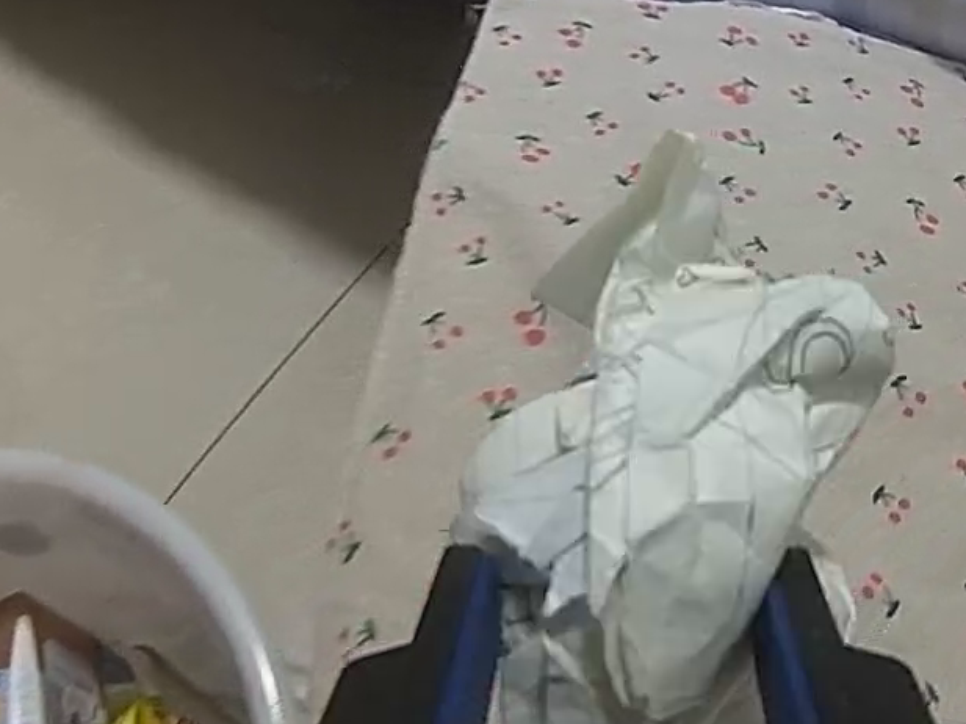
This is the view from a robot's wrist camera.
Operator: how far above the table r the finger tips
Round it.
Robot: I'd estimate 11 centimeters.
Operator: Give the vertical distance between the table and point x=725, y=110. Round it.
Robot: Its height is 0 centimeters.
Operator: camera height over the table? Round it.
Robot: The camera is at 23 centimeters.
